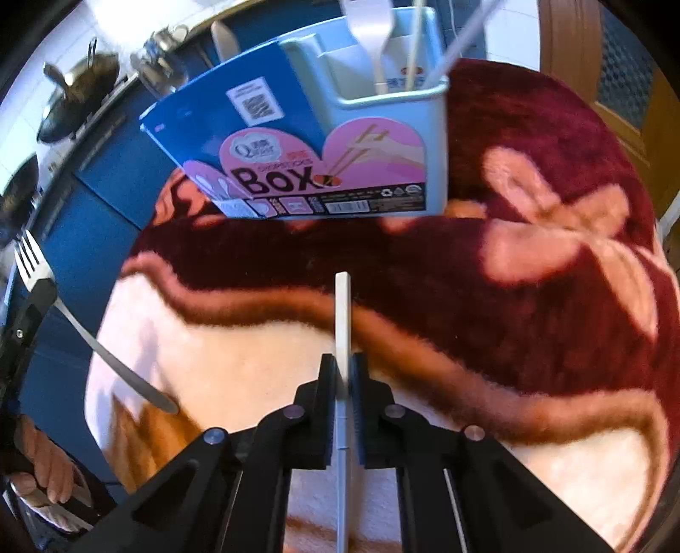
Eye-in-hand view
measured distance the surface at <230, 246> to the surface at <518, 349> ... 19.7 centimetres.
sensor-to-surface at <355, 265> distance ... 14.4 centimetres.
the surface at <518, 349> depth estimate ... 10.0 centimetres.
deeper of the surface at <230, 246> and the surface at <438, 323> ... The surface at <230, 246>.
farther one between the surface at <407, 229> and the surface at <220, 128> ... The surface at <407, 229>.
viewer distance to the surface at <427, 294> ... 12.5 centimetres.
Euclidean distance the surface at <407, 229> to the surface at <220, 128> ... 11.7 centimetres.
